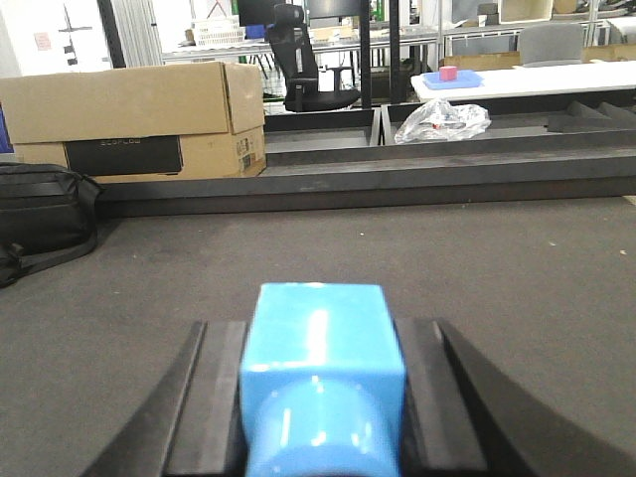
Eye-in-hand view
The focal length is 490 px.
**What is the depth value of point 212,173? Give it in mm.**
approximately 990 mm

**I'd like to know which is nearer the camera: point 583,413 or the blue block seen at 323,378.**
the blue block seen at 323,378

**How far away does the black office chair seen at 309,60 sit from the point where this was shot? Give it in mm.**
approximately 3122 mm

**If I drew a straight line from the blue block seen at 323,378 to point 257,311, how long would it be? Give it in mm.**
approximately 25 mm

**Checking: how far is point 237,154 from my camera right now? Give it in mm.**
approximately 978 mm

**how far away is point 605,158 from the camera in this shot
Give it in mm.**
approximately 876 mm

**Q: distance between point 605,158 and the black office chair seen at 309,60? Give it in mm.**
approximately 2484 mm

